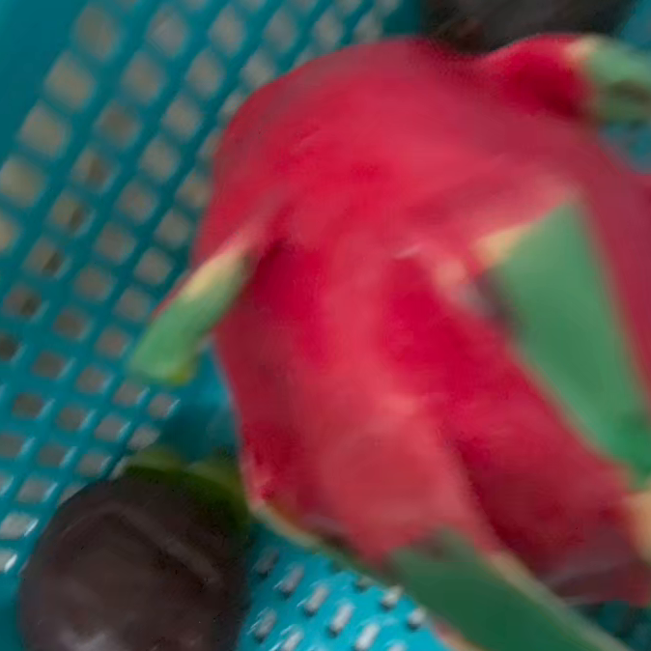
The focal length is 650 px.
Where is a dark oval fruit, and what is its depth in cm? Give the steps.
Position in the image: (134, 575)
Endpoints: (20, 588), (246, 592)
Apparent size = sqrt((246 - 20)**2 + (592 - 588)**2) = 226 px
Physical size ~ 5.5 cm
Depth = focal length * physical size / apparent size = 650 * 5.5 / 226 = 15.8 cm
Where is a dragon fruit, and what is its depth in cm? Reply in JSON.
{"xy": [495, 430], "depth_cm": 9.4}
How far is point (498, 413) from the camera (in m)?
0.093
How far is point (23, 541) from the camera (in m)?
0.177
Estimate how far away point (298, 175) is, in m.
0.104
